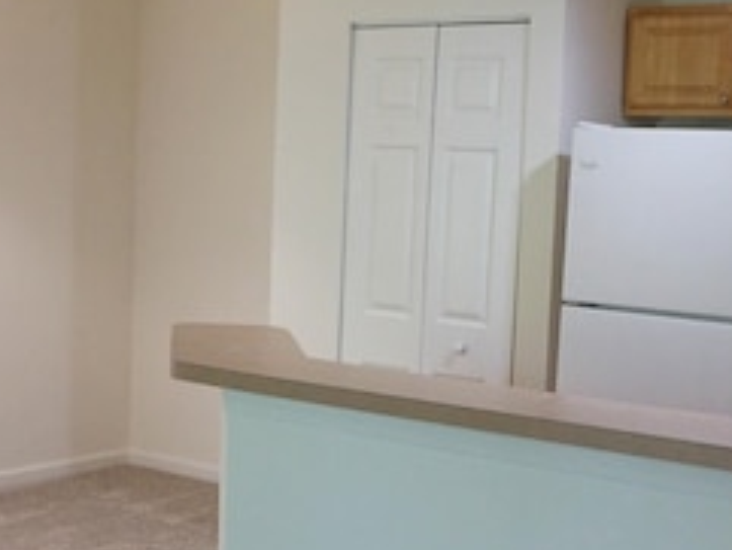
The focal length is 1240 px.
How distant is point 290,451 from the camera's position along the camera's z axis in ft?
8.04

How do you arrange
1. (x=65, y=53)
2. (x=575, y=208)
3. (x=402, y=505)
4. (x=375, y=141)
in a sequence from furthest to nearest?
(x=65, y=53) > (x=375, y=141) > (x=575, y=208) > (x=402, y=505)

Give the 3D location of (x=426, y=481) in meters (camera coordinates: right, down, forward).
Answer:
(0.11, 0.38, 2.25)

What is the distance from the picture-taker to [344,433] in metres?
2.37

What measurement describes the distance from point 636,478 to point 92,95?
4228mm

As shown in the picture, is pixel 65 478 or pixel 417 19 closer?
pixel 417 19

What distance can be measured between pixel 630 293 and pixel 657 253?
15 cm

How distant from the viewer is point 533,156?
408 cm

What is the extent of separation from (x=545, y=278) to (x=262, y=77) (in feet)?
6.18

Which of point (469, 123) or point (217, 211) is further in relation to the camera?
point (217, 211)

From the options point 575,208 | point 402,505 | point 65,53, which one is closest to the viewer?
point 402,505

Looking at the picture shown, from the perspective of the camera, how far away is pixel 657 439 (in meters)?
1.91

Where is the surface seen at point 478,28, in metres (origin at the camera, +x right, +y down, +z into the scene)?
(0.39, -0.83, 4.19)

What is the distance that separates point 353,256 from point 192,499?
1432 mm

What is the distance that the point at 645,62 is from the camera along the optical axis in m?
4.18

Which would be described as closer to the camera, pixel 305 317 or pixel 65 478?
pixel 305 317

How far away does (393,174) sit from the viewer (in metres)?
4.44

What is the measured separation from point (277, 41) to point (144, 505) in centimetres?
200

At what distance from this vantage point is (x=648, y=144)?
3653mm

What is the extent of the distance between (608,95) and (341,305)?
1240 mm

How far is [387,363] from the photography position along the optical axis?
446 cm

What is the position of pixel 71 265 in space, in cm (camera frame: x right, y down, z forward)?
(-130, -4, 568)

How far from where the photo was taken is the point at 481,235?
166 inches
